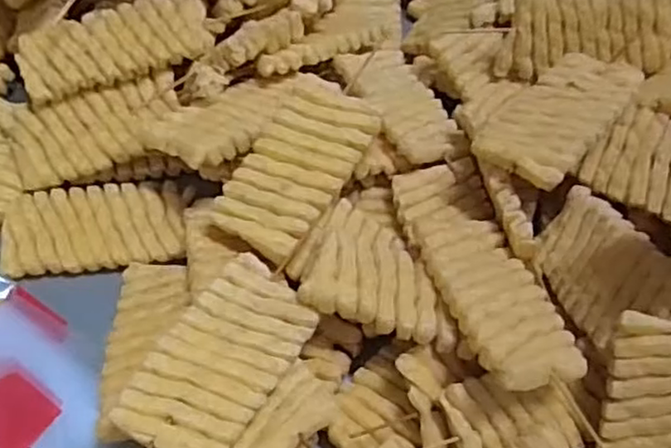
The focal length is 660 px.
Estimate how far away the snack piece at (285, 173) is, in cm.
53.0
